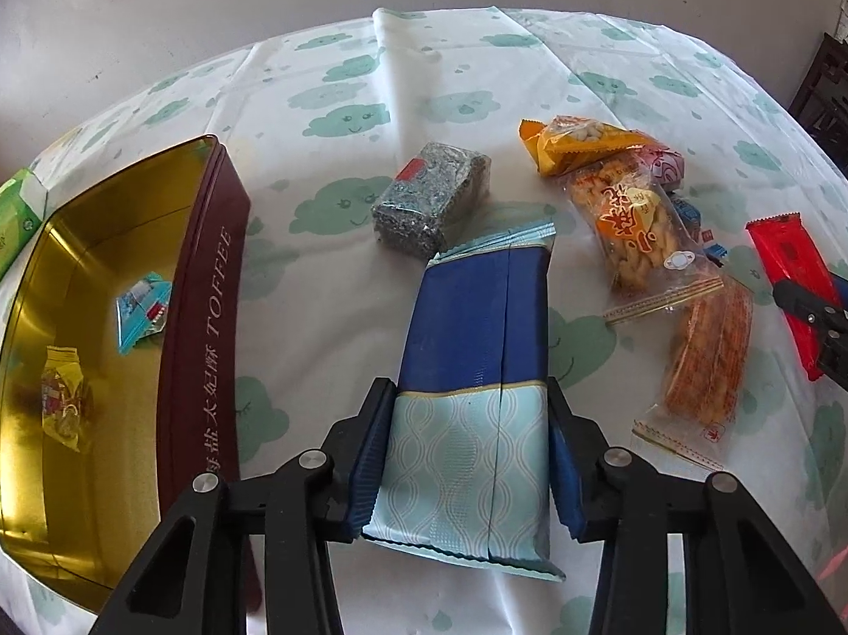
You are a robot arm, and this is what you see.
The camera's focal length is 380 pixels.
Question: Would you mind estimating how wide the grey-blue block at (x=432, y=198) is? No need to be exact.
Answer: 4 centimetres

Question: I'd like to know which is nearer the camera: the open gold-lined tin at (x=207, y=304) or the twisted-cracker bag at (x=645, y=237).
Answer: the open gold-lined tin

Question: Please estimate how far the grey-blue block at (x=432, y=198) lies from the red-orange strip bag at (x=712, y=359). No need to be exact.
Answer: 14 centimetres

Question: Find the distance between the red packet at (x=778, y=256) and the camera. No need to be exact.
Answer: 17 centimetres

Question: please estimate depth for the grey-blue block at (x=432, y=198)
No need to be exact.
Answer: 17 centimetres

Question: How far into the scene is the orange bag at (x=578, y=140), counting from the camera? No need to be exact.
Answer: 17 centimetres

